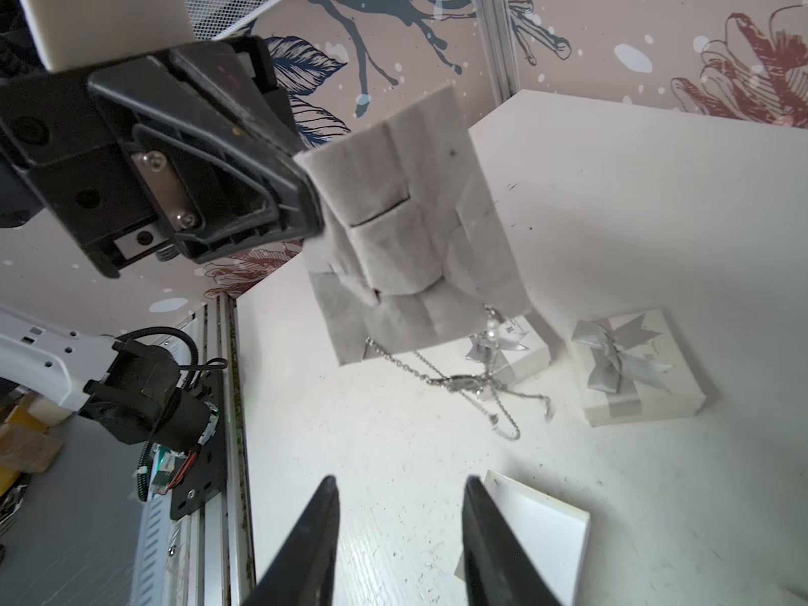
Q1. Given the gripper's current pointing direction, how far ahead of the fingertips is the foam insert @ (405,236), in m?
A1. 0.03 metres

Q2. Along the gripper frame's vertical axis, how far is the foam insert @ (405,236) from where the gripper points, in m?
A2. up 0.06 metres

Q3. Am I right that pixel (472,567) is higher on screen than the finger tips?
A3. no

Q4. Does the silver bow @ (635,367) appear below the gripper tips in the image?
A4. no

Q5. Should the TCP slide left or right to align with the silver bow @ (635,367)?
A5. right

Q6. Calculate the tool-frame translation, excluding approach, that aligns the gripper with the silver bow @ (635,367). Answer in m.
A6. right 0.17 metres, then down 0.07 metres

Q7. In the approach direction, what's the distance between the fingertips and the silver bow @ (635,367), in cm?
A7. 14 centimetres

